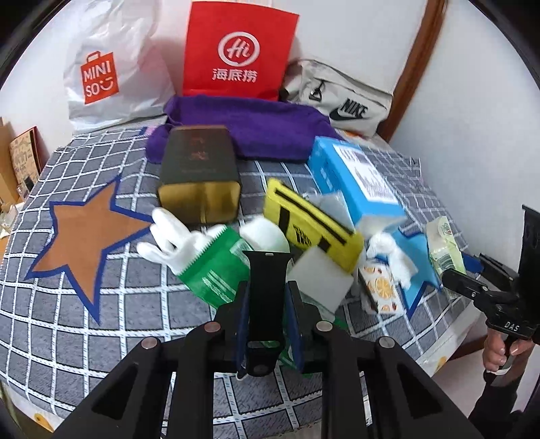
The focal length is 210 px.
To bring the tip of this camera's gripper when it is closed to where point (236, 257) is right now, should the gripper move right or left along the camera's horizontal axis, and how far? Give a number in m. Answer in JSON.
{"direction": "left", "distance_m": 0.021}

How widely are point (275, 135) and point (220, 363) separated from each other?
0.378 meters

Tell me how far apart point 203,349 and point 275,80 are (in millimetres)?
508

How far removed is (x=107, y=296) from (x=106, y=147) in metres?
0.278

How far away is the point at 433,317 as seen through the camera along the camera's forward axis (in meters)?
0.199

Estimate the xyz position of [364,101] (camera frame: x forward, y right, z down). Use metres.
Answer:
(0.440, 0.270, -0.367)

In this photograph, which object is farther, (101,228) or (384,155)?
(384,155)

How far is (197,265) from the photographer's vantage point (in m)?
0.141

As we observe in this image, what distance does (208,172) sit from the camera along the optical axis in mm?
178

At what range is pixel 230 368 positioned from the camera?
65 millimetres

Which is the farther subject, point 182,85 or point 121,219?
point 182,85

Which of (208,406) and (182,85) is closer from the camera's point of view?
(208,406)

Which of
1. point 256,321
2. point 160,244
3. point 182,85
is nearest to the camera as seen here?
point 256,321

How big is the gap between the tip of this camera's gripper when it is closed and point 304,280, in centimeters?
4.3

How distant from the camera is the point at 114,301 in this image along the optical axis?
144mm

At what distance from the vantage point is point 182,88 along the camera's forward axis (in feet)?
1.197

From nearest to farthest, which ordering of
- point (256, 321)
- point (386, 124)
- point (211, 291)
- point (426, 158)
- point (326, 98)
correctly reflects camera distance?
point (256, 321) → point (211, 291) → point (326, 98) → point (426, 158) → point (386, 124)

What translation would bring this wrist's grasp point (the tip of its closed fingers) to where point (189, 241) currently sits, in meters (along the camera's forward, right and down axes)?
(0.025, -0.061, -0.029)

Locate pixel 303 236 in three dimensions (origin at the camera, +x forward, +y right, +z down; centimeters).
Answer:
(19.1, 3.5, 0.1)

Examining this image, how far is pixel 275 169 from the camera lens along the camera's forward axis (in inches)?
11.98

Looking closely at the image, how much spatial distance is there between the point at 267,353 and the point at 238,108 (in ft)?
1.504

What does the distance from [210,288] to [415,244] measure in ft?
1.024

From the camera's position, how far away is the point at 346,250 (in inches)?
6.33

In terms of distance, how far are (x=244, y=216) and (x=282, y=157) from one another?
132mm

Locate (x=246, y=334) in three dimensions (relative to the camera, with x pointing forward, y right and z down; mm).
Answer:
(91, -9, 48)

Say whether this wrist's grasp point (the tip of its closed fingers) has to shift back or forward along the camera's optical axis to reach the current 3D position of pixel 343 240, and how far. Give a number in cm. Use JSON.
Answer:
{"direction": "forward", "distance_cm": 2.9}

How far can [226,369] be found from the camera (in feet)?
0.215
